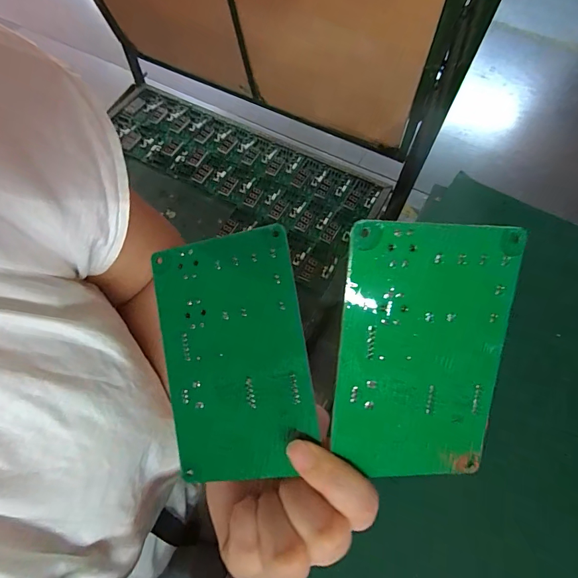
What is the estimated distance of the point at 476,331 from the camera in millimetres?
169

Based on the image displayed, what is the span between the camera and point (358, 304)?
0.161 metres

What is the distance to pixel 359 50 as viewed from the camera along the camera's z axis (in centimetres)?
71.1

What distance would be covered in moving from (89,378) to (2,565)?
0.091m

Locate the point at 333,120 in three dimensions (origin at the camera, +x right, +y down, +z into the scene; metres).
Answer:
(0.107, -0.403, 0.900)

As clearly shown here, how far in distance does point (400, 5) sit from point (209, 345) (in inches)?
25.68

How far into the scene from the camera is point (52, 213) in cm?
18.7

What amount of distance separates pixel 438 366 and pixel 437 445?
4.0 centimetres

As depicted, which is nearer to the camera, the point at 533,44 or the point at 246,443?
the point at 246,443

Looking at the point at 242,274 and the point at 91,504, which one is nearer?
the point at 242,274

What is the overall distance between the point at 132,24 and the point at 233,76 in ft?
0.927

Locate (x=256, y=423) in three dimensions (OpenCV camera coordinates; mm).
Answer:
(-16, 66, 185)

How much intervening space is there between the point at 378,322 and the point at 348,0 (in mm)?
685

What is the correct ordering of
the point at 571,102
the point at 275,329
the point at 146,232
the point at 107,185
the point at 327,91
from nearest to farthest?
the point at 275,329
the point at 107,185
the point at 146,232
the point at 327,91
the point at 571,102

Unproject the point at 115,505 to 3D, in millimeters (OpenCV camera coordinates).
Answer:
(-105, 132, 229)

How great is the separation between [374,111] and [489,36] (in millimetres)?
1752

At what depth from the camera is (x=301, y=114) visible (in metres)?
0.947

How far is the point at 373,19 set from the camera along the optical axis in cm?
63.9

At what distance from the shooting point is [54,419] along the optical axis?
0.194 meters

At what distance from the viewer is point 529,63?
187.1cm

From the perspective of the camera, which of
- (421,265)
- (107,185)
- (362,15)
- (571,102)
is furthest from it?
(571,102)

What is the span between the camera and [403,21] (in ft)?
2.007

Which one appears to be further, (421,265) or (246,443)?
(246,443)
